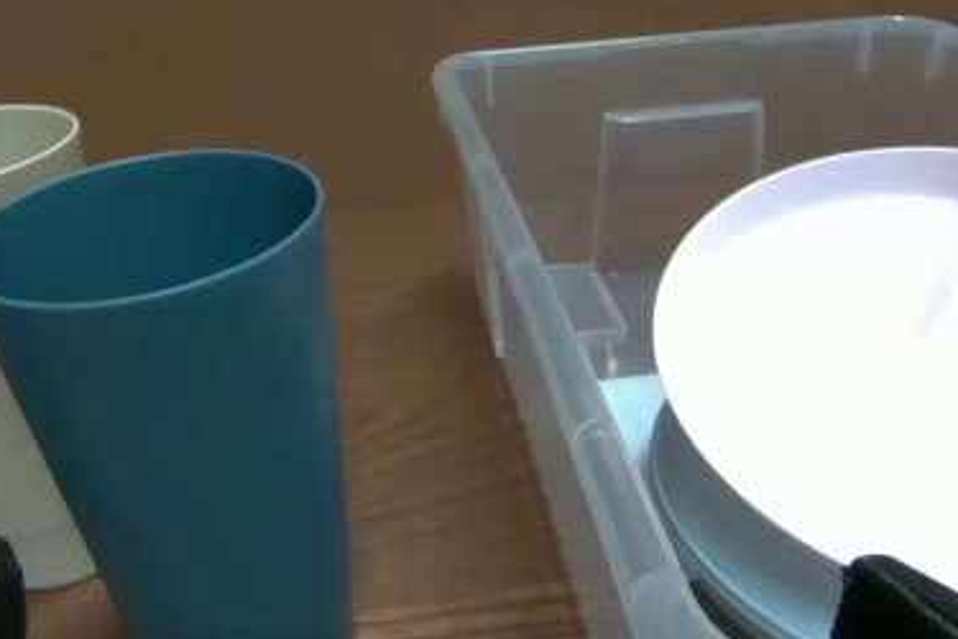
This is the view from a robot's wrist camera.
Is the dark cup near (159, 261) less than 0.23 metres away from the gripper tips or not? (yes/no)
Yes.
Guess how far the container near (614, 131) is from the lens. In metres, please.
0.459 metres.
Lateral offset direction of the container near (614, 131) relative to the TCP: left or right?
Right.
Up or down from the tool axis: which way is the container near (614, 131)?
Down.
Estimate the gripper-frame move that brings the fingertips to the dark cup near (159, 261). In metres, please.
Left 0.085 metres, then down 0.032 metres, then forward 0.161 metres.
